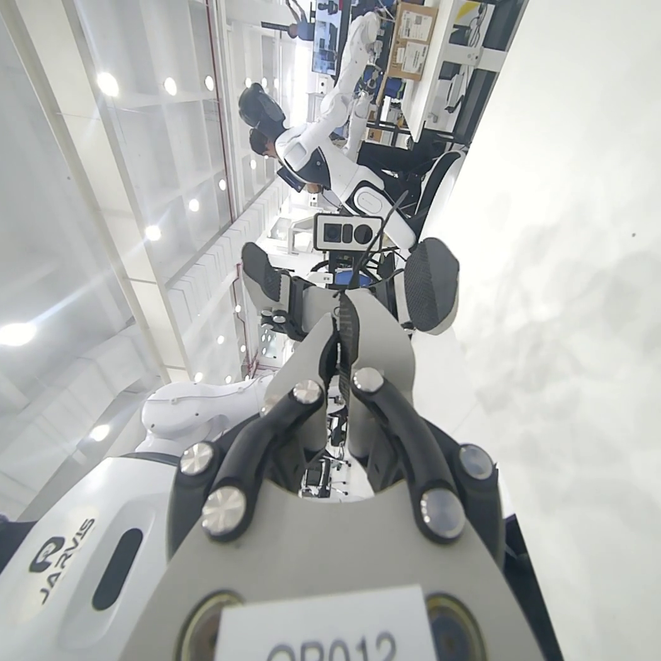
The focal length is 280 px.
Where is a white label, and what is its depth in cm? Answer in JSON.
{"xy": [367, 626], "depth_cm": 4.4}
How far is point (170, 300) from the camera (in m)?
3.75
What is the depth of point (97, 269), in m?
3.14
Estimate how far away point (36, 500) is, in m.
2.75
